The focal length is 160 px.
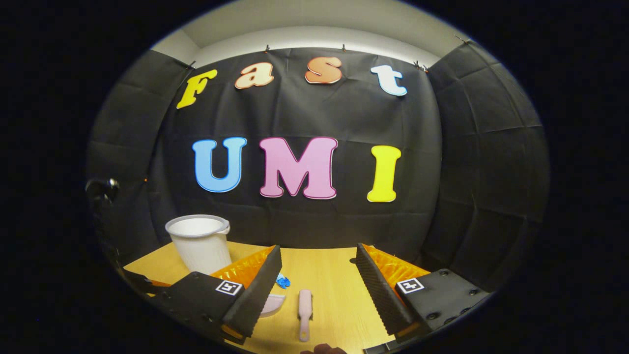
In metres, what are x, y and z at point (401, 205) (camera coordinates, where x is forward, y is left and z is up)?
(0.721, -0.449, -0.147)

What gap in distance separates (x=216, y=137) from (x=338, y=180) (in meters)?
0.674

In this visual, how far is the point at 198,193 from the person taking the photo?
69.9cm

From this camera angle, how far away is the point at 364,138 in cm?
69.0

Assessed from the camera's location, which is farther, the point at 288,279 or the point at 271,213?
the point at 271,213

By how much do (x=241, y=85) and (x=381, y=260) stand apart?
1012 mm

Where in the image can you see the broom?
(304, 306)

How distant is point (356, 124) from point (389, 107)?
0.239 meters

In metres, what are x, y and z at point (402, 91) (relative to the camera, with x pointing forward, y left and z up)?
(0.671, -0.511, 0.593)

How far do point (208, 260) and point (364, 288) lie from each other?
538mm

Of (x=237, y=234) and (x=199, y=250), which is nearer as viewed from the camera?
(x=199, y=250)

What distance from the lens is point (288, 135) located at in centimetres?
68.9

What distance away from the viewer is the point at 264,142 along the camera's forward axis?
2.270 ft

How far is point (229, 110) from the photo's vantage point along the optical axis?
67.2 cm

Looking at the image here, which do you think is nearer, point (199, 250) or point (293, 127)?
point (199, 250)

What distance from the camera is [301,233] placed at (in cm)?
74.7

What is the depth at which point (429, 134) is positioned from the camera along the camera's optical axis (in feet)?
2.189

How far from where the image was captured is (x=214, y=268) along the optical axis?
35.4 cm
